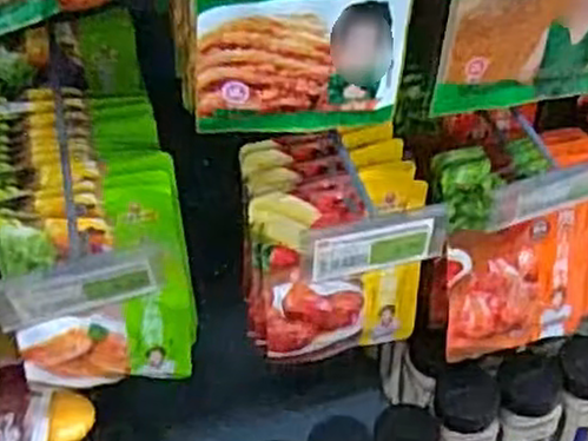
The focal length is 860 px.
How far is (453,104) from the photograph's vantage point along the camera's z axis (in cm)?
56.9

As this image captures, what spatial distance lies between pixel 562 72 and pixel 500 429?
32.1 centimetres

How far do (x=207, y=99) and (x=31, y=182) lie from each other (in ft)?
0.51

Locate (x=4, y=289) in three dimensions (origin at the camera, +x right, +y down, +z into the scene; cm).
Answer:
(-16.3, 3.8, 50.5)

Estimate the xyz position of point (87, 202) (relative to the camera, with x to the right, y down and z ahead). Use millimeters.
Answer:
(-138, -13, 594)

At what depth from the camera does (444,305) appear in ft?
2.26

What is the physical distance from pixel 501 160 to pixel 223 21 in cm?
24.4

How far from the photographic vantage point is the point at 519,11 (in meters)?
0.54

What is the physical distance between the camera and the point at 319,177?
61.7 centimetres

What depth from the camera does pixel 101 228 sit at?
58.6 cm

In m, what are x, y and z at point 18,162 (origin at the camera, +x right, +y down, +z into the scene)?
(-0.193, -0.042, 0.620)

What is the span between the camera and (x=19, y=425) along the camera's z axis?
27.43 inches

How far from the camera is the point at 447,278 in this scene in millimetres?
664

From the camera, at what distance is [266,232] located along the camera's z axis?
2.003ft

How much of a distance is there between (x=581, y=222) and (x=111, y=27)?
1.365 ft

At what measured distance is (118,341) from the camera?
64.7cm

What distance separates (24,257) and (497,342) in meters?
0.37
